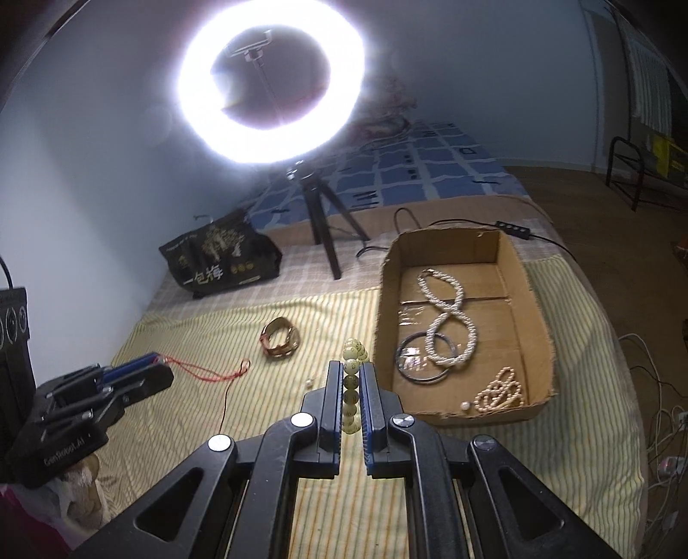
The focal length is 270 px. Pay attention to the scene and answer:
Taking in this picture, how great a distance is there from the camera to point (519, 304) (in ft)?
0.912

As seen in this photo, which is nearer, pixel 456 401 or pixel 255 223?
pixel 456 401

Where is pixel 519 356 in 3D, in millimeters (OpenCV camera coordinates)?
(201, 67, 254)

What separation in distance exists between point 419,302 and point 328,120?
28.5 cm

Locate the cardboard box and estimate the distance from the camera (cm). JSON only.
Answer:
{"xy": [533, 326], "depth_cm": 23.5}

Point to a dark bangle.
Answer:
(419, 359)

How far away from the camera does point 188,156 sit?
723mm

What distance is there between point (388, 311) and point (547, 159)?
1.861 meters

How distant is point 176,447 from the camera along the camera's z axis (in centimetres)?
28.9

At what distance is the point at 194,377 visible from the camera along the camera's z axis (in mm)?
373

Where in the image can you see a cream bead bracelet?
(351, 379)

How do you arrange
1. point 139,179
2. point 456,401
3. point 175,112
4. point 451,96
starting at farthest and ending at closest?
1. point 451,96
2. point 175,112
3. point 139,179
4. point 456,401

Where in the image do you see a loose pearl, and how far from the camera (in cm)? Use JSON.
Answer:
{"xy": [308, 382], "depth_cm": 31.6}

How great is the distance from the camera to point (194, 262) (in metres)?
0.478

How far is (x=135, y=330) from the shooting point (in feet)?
1.639

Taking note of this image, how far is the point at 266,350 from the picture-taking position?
0.357m

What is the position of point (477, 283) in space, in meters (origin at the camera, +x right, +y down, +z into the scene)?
(0.189, -0.022, 0.347)

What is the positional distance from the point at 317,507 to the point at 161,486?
23.8cm

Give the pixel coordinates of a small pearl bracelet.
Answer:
(499, 389)

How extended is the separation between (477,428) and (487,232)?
0.264 m

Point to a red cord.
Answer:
[206,373]

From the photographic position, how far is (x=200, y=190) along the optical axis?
80.3 centimetres
